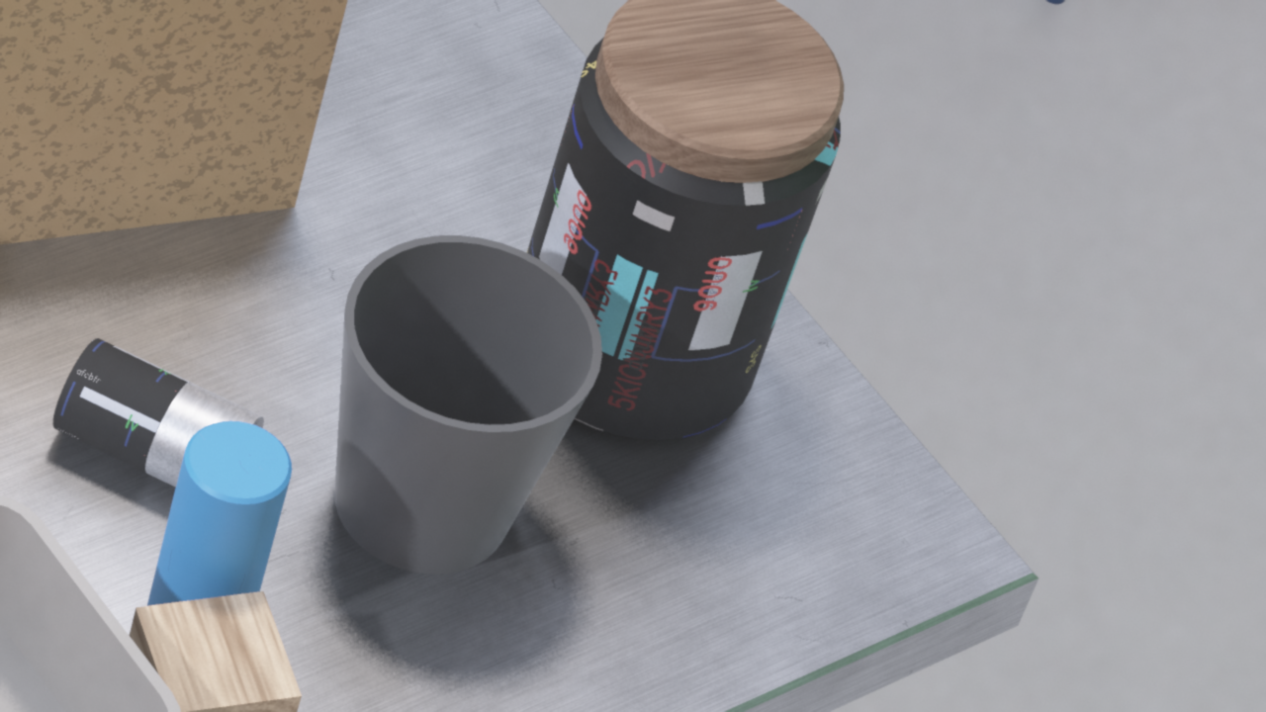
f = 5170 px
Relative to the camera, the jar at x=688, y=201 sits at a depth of 166 cm.
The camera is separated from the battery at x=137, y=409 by 167 cm.
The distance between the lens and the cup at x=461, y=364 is 171 cm.
